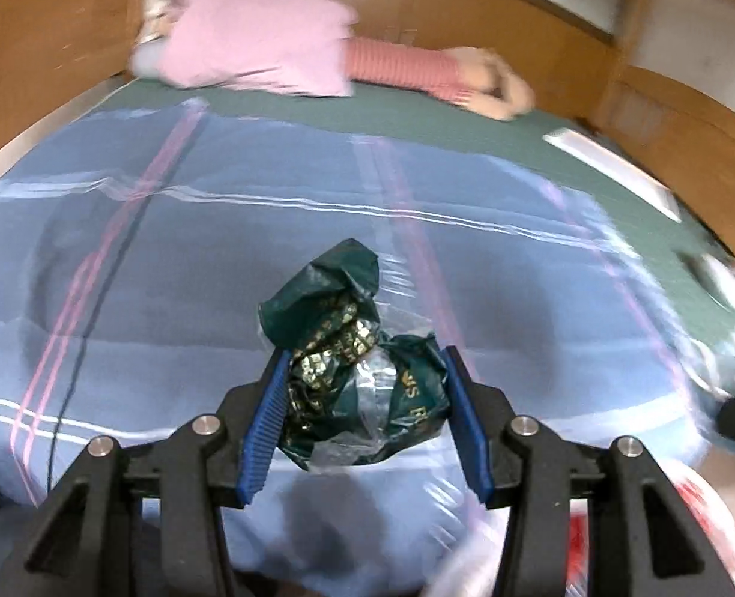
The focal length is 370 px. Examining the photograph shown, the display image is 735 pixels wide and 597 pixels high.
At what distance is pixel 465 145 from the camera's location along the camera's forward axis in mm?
727

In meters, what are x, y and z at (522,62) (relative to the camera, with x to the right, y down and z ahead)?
(0.680, -1.001, 1.255)

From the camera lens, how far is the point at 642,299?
1.478 feet

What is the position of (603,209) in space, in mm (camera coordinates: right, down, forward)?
(521, -184, 675)

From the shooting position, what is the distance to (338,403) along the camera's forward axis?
0.336 ft

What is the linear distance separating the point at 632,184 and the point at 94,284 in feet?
4.268

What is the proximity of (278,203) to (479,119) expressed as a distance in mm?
775

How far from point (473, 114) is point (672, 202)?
80.9cm

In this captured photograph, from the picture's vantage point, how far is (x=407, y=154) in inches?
23.94

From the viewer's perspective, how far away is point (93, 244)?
0.979 ft

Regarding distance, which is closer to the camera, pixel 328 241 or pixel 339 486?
pixel 339 486

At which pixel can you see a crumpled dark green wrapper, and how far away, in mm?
[355,358], 108 mm

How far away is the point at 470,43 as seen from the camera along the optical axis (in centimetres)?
118.9

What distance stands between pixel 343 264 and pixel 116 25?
101.3 centimetres

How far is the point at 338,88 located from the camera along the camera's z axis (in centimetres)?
79.6

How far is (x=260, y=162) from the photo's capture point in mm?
484

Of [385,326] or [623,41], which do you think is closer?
[385,326]

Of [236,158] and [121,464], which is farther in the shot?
[236,158]
